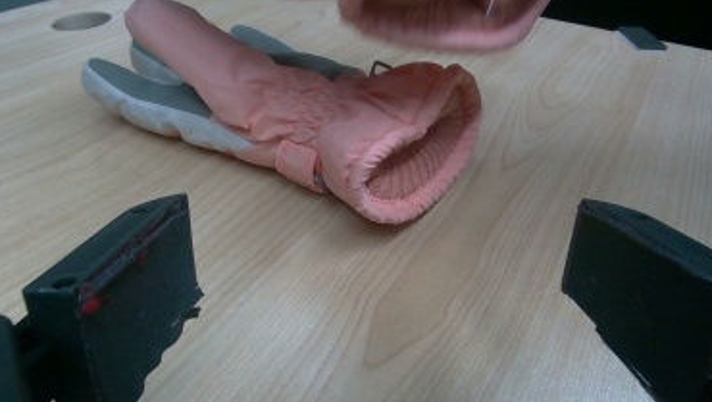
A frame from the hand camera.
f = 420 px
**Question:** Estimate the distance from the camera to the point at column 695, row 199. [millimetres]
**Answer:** 202 mm.

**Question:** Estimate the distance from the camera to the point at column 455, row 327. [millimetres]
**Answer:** 147 mm.

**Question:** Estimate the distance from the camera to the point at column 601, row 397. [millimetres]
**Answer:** 131 mm.

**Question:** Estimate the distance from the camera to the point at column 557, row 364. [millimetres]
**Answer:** 138 mm.

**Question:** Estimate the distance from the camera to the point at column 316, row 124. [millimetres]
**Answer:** 183 mm.

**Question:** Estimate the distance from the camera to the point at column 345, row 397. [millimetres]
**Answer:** 128 mm.

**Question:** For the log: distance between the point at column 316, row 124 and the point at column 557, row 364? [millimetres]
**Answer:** Approximately 129 mm.

